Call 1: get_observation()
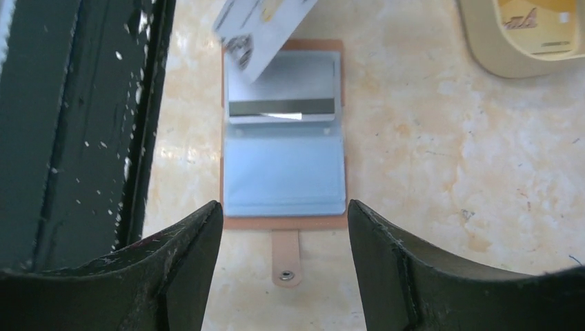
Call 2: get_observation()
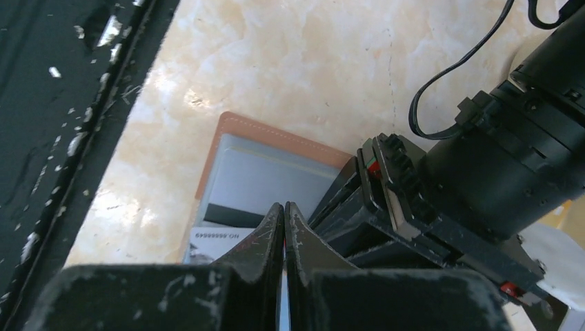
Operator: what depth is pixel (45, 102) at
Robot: Pixel (45, 102) sits about 159 mm away.
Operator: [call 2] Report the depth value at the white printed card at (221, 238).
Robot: It's 176 mm away.
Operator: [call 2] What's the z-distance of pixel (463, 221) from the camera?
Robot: The camera is 125 mm from pixel (463, 221).
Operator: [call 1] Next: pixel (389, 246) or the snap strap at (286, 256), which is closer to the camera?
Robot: Pixel (389, 246).
